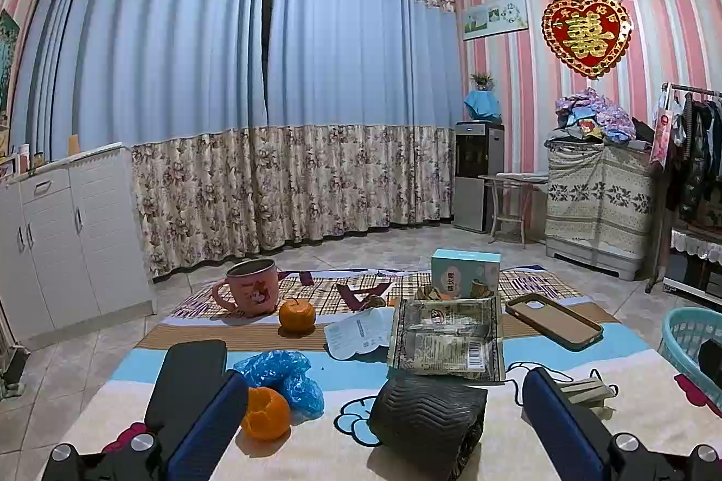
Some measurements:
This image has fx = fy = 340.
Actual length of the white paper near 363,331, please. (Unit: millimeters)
80 millimeters
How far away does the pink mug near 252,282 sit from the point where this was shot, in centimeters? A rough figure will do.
45 centimeters
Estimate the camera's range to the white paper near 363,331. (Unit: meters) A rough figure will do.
0.39 meters
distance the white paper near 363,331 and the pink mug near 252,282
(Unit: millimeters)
183 millimeters
